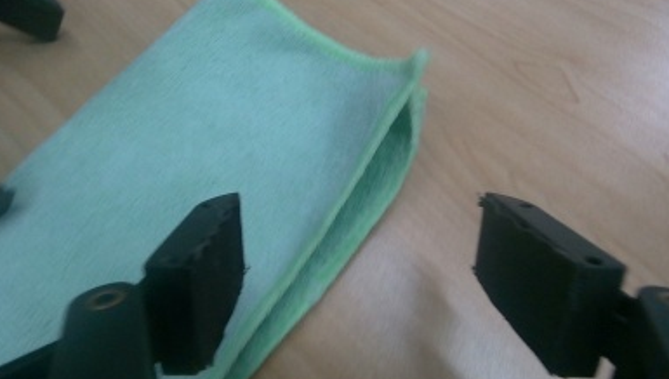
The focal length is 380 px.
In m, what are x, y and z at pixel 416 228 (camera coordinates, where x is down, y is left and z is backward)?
(0.014, -0.030, -0.140)

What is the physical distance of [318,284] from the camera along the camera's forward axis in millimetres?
131

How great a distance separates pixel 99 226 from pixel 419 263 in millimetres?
120

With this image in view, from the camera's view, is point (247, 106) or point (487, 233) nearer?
point (487, 233)

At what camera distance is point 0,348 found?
0.111 m

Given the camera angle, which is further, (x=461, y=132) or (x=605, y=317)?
(x=461, y=132)

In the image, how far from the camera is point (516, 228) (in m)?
0.083

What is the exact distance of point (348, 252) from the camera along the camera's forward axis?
0.447 feet

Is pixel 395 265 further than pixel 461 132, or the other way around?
pixel 461 132

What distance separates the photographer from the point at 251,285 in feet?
0.428

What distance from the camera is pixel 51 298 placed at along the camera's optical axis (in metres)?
0.129

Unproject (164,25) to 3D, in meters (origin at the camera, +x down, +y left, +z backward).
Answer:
(-0.081, 0.084, -0.184)

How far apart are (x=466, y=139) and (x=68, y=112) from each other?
171 mm

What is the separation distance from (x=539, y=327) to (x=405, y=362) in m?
0.057

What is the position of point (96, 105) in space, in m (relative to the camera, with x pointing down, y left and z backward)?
(-0.037, 0.105, -0.165)

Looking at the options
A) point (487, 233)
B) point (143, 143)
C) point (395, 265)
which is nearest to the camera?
point (487, 233)

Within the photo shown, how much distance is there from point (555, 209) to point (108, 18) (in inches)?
8.71

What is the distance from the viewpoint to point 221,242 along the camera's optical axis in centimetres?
8.0

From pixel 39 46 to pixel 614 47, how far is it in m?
0.271

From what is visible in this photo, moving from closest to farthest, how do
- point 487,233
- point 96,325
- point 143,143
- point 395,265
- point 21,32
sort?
point 96,325
point 487,233
point 395,265
point 143,143
point 21,32

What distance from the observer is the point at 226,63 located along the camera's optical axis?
6.79 inches

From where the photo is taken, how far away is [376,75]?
16.8cm

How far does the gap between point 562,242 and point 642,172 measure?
0.357ft
